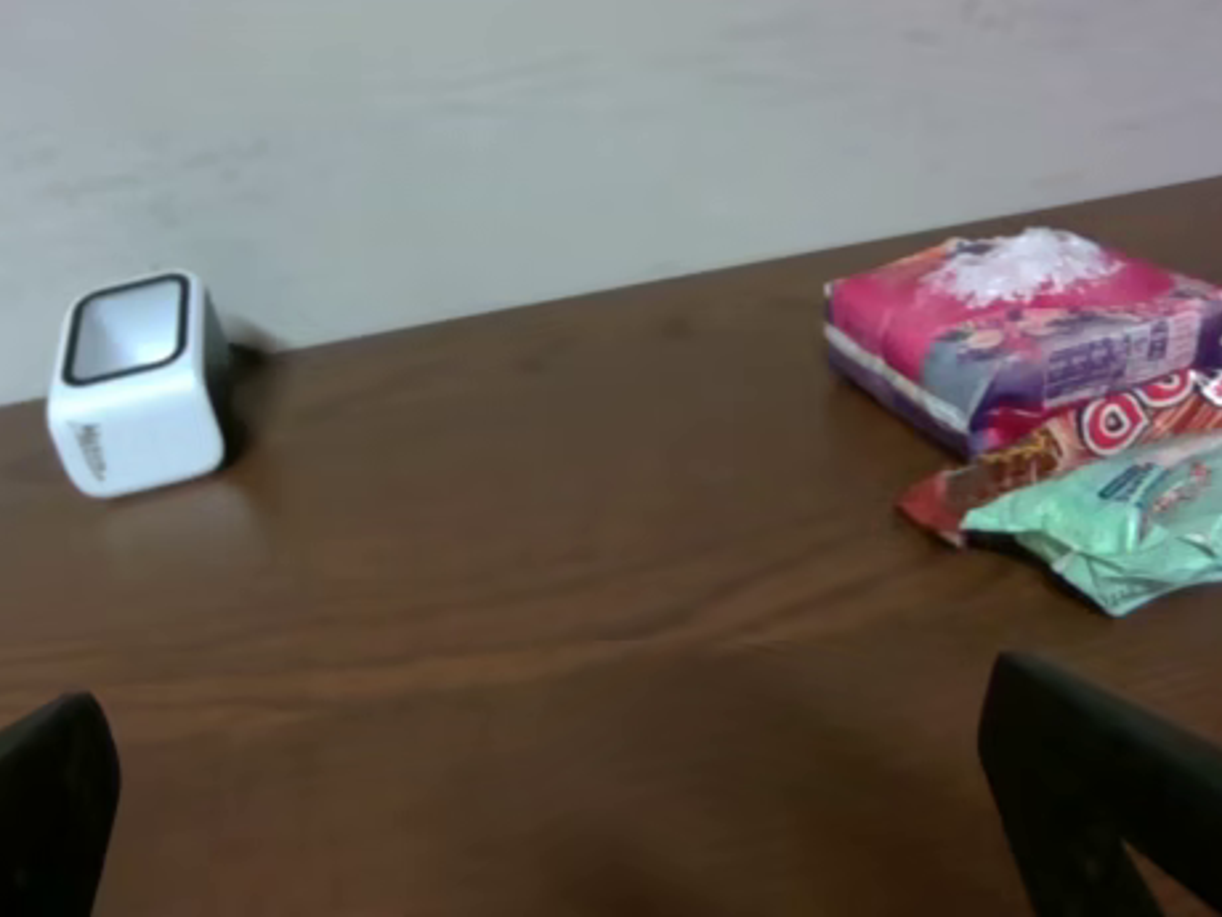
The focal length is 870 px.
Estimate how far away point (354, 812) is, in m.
0.288
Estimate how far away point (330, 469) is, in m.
0.477
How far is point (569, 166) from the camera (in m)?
0.565
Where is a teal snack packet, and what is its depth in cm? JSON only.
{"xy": [1196, 509], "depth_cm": 28.8}
